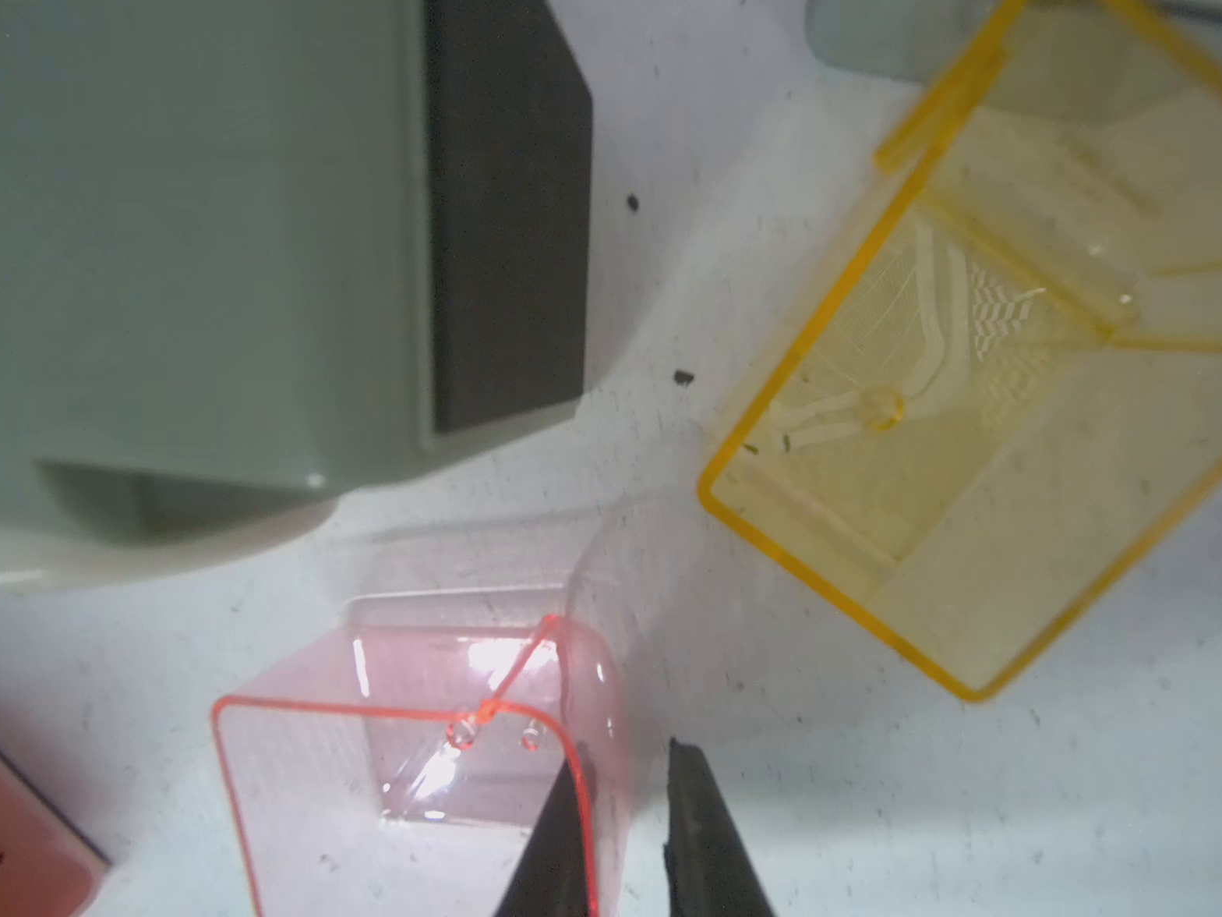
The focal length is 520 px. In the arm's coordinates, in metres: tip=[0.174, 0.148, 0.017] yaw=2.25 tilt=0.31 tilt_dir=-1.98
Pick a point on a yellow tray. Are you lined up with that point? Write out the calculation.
Yellow tray: pixel (992, 388)
Where the gripper would land: (625, 725)
Gap right in the image ~ 0.058 m
Gap up in the image ~ 0.064 m
Image right, in the arm's axes = (cos(yaw), sin(yaw)) = (cos(2.25), sin(2.25)) = (-0.628, 0.778)
Image up, in the arm's axes = (-sin(yaw), cos(yaw)) = (-0.778, -0.628)
Move = gap right * image right + gap up * image up = 0.058 * (-0.628, 0.778) + 0.064 * (-0.778, -0.628) = (-0.086, 0.005) m
Target = tip + move = (0.174, 0.148) + (-0.086, 0.005) = (0.088, 0.153) m
Distance to move = sqrt((-0.086)**2 + 0.005**2) = 0.086 m
Lined up (within 0.02 m)? 0.086 >= 0.02, so no
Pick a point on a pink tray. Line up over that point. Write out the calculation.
Pink tray: pixel (435, 712)
Where the gripper would land: (625, 725)
Gap right in the image ~ -0.038 m
Gap up in the image ~ 0.000 m
Image right, in the arm's axes = (cos(yaw), sin(yaw)) = (cos(2.25), sin(2.25)) = (-0.628, 0.778)
Image up, in the arm's axes = (-sin(yaw), cos(yaw)) = (-0.778, -0.628)
Move = gap right * image right + gap up * image up = -0.038 * (-0.628, 0.778) + 0.000 * (-0.778, -0.628) = (0.024, -0.030) m
Target = tip + move = (0.174, 0.148) + (0.024, -0.030) = (0.198, 0.118) m
Distance to move = sqrt(0.024**2 + (-0.030)**2) = 0.038 m
Already lined up (within 0.02 m)? 0.038 >= 0.02, so no
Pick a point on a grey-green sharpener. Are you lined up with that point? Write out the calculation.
Grey-green sharpener: pixel (115, 248)
Where the gripper would land: (625, 725)
Gap right in the image ~ -0.036 m
Gap up in the image ~ 0.075 m
Image right, in the arm's axes = (cos(yaw), sin(yaw)) = (cos(2.25), sin(2.25)) = (-0.628, 0.778)
Image up, in the arm's axes = (-sin(yaw), cos(yaw)) = (-0.778, -0.628)
Move = gap right * image right + gap up * image up = -0.036 * (-0.628, 0.778) + 0.075 * (-0.778, -0.628) = (-0.036, -0.075) m
Target = tip + move = (0.174, 0.148) + (-0.036, -0.075) = (0.138, 0.073) m
Distance to move = sqrt((-0.036)**2 + (-0.075)**2) = 0.083 m
Lined up (within 0.02 m)? 0.083 >= 0.02, so no
